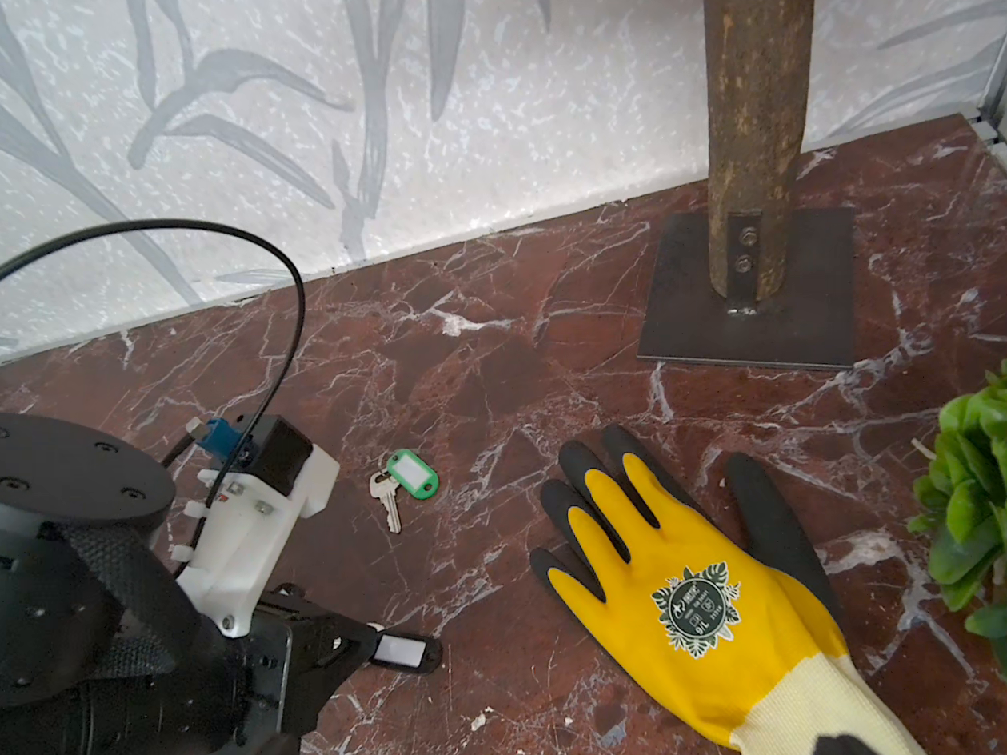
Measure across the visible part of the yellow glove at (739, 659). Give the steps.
Actual size ≈ 10.0 cm
Endpoints: (678, 717), (826, 580)
Size in the image = sqrt((826 - 678)^2 + (717 - 580)^2) = 202 px
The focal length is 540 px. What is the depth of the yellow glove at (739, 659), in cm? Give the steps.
Depth = focal length * actual size / size in the image = 540 * 10.0 / 202 = 26.7 cm
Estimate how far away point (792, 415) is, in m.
0.350
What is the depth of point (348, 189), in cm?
51.6
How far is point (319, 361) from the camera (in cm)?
48.6
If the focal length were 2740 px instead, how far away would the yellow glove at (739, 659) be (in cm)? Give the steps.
Depth = focal length * actual size / size in the image = 2740 * 10.0 / 202 = 135.6 cm
